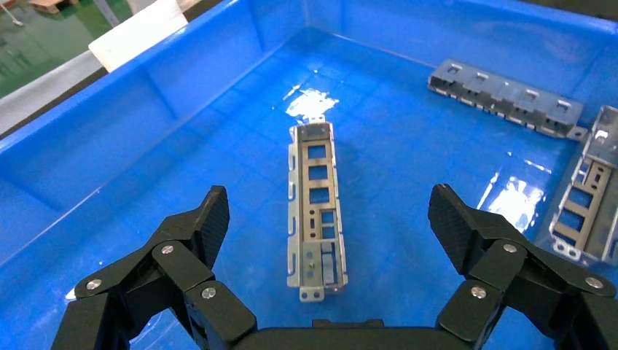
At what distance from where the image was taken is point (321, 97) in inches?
11.64

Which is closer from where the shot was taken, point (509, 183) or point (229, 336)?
point (229, 336)

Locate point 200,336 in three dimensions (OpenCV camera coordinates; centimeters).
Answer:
(-3.0, 4.3, 8.6)

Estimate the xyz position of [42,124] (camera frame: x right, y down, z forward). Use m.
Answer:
(-0.183, -0.037, 0.216)

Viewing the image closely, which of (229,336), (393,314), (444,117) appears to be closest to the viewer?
(229,336)

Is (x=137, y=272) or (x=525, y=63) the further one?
(x=525, y=63)

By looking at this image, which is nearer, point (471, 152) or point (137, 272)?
point (137, 272)

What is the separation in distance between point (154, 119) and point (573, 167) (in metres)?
0.325

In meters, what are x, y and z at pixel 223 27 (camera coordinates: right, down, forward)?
(-0.080, -0.140, 0.292)

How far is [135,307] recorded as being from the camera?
9.8 cm

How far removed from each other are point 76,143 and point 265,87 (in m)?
0.164

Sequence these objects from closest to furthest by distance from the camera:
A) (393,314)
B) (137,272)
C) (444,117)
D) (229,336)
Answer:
(229,336)
(137,272)
(393,314)
(444,117)

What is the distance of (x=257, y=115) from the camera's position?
11.42 inches

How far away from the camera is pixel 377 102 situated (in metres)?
0.285

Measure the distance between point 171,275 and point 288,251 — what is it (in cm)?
11.4

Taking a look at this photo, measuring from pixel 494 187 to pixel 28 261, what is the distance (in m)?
0.340

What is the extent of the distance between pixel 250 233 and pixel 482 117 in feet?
0.691

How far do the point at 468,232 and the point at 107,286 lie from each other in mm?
122

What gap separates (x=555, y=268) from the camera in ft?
0.318

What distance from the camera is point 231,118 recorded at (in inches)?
11.49

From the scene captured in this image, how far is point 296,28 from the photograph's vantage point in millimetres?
361

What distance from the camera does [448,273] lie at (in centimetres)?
19.7

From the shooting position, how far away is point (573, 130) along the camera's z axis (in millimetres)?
238
